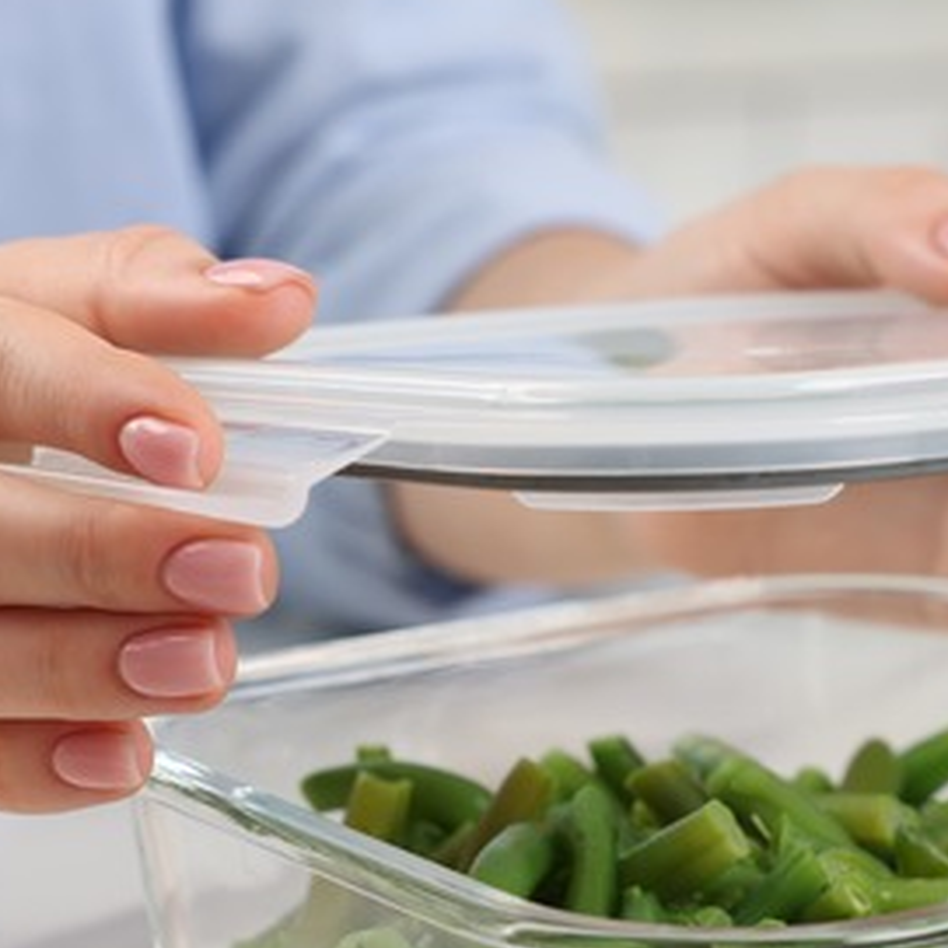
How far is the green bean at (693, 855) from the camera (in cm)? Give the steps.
Endpoints: (623, 882), (734, 815)
Real size ≈ 3.1 cm
Size in pixels = √((734 - 623)² + (882 - 815)²) = 130 px
Focal length ≈ 3310 px
Distance = focal length × real size / size in pixels = 3310 × 3.1 / 130 = 78.9 cm
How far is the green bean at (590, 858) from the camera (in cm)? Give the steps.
Endpoints: (592, 784), (586, 915)
Real size ≈ 3.2 cm
Size in pixels = √((592 - 586)² + (915 - 784)²) = 131 px
Distance = focal length × real size / size in pixels = 3310 × 3.2 / 131 = 80.9 cm
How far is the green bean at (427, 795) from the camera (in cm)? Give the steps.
Endpoints: (305, 777), (488, 801)
Real size ≈ 4.8 cm
Size in pixels = √((488 - 305)² + (801 - 777)²) = 185 px
Distance = focal length × real size / size in pixels = 3310 × 4.8 / 185 = 85.9 cm
